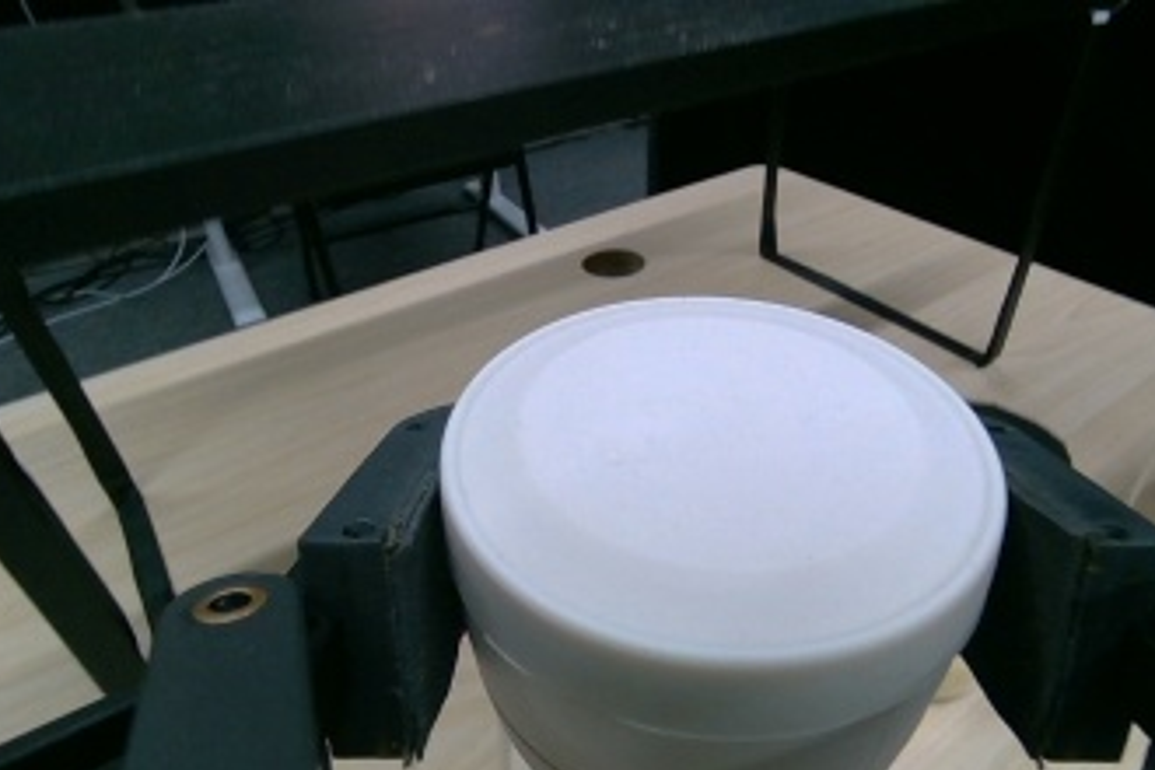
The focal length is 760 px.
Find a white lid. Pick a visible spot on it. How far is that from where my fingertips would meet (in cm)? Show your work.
Where the fingertips would meet: pixel (694, 470), depth ≈ 11.4 cm
White lid: pixel (726, 491), depth ≈ 6.3 cm
Ahead = object depth - fingertip depth = 6.3 - 11.4 = -5.1 cm
Right of the fingertips ≈ -0.2 cm
Down from the fingertips ≈ -0.2 cm
Total distance = √(ahead² + right² + down²) = √((-5.1)² + (-0.2)² + (-0.2)²) = 5.1 cm
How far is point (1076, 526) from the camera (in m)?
0.067
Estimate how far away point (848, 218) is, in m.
0.649
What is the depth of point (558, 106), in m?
0.211
